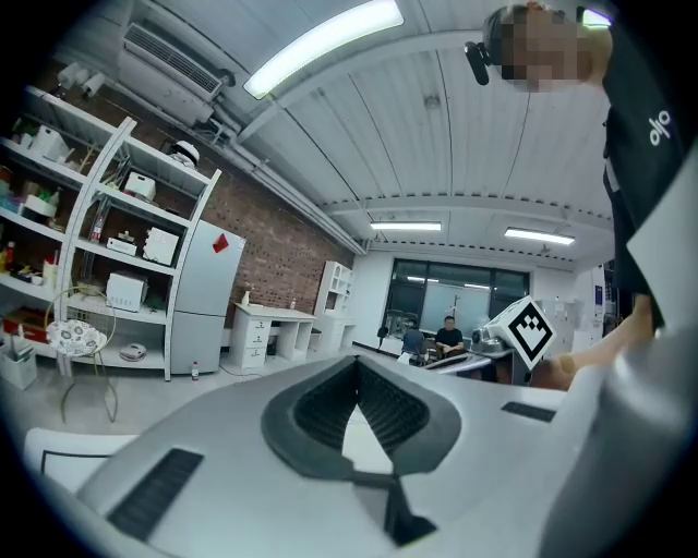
Pixel column 338, row 201 — depth? Round it. Roughly 3.0 m from the viewpoint.
i need the depth for pixel column 221, row 291
Round it. Roughly 1.4 m.
Give me the range from the camera to pixel column 431, row 146. Round it. It's roughly 1.4 m from the lens.
How far does pixel column 247, row 326 lie from the point of view of this shot? Round it. It's roughly 1.8 m from the lens.
